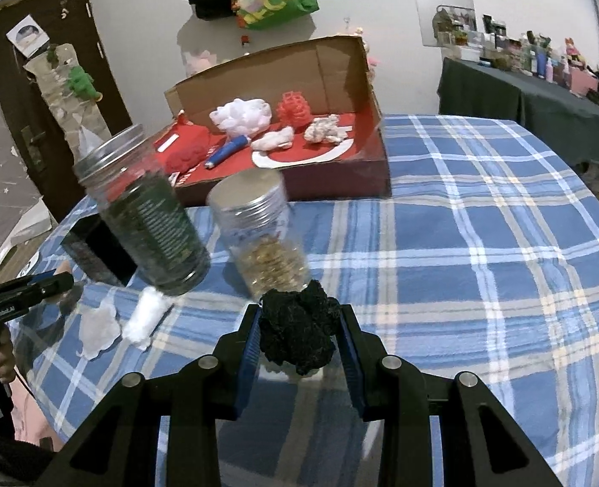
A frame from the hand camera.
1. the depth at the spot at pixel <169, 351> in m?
Approximately 0.153 m.
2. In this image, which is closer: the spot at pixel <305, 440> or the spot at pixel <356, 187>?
The spot at pixel <305, 440>.
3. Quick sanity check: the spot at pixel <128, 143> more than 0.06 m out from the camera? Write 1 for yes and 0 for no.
1
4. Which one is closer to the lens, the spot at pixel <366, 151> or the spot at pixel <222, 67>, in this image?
The spot at pixel <366, 151>.
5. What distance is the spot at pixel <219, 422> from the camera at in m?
Approximately 0.112 m.
